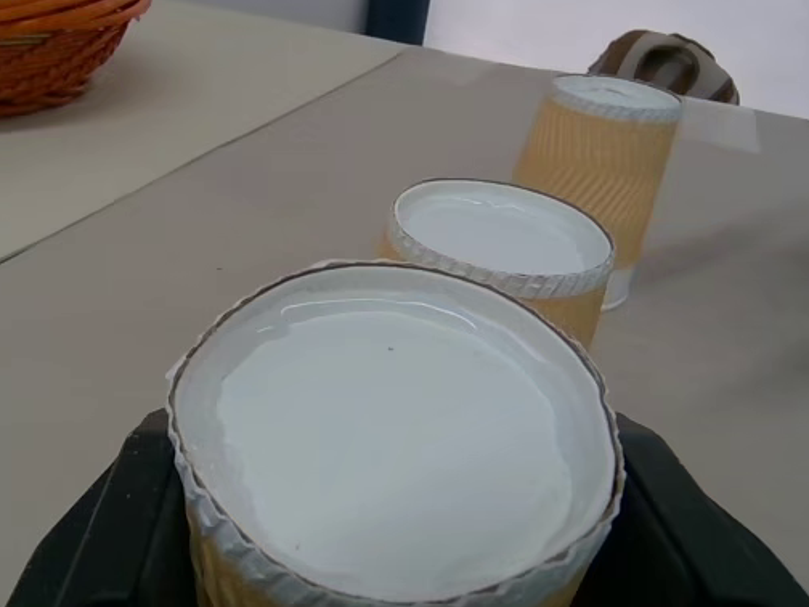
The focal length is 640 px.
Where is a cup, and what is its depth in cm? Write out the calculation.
Pixel: (392, 519)
Edge pixels: (187, 507), (618, 507)
Apparent size = 618 - 187 = 431 px
True size ~ 4.6 cm
Depth = focal length * true size / apparent size = 640 * 4.6 / 431 = 6.8 cm
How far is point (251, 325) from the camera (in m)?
0.087
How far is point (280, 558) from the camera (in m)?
0.061
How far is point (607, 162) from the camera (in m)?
0.247
